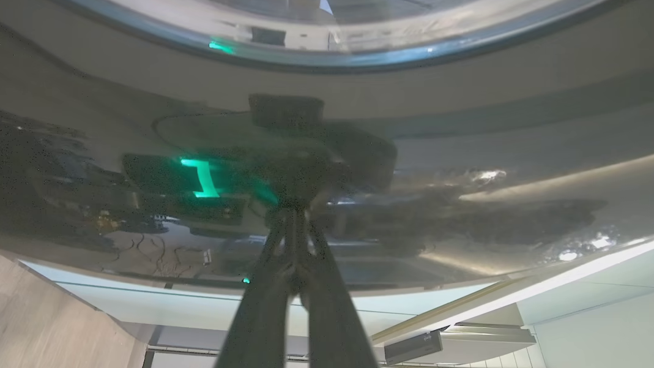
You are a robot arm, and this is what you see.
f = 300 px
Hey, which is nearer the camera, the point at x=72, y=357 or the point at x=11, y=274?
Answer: the point at x=11, y=274
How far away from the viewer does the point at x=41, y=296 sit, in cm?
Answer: 69.3 cm
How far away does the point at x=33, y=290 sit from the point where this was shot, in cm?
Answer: 65.9 cm
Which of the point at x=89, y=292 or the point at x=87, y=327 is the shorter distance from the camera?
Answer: the point at x=89, y=292
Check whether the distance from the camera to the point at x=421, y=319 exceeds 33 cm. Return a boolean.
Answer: true
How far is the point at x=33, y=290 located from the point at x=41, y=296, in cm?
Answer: 4.5 cm
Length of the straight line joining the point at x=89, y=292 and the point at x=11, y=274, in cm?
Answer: 16.0 cm
